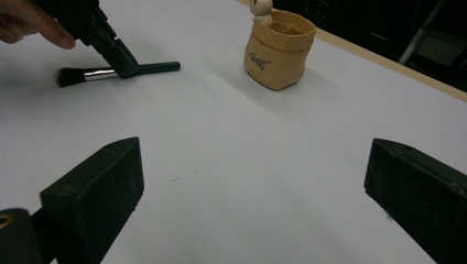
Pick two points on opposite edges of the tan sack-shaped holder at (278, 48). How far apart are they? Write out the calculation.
Physical size ≈ 7.5 cm
Edge pixels: (249, 40), (306, 59)
Size in the image = √((306 − 249)² + (59 − 40)²) = 60 px
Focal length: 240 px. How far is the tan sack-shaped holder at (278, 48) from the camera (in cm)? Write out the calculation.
Depth = focal length × physical size ÷ size in the image = 240 × 7.5 ÷ 60 = 30.0 cm
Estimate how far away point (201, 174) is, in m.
0.218
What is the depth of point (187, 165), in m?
0.223
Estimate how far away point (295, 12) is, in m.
1.658
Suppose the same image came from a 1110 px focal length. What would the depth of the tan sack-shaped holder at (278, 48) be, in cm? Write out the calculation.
Depth = focal length × physical size ÷ size in the image = 1110 × 7.5 ÷ 60 = 138.8 cm
